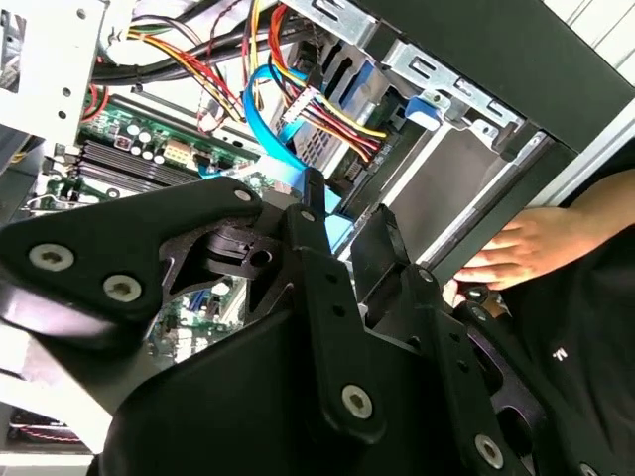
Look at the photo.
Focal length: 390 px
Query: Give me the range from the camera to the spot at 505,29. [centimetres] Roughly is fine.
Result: The spot at 505,29 sits about 15 centimetres away.
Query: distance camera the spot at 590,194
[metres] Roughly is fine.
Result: Its depth is about 0.48 metres.
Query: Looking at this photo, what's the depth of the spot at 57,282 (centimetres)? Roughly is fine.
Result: About 6 centimetres from the camera.
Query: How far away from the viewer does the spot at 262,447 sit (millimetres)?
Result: Close to 59 millimetres.
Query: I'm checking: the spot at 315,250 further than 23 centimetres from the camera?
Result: No.
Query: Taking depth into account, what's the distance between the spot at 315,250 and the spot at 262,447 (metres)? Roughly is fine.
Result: roughly 0.05 metres
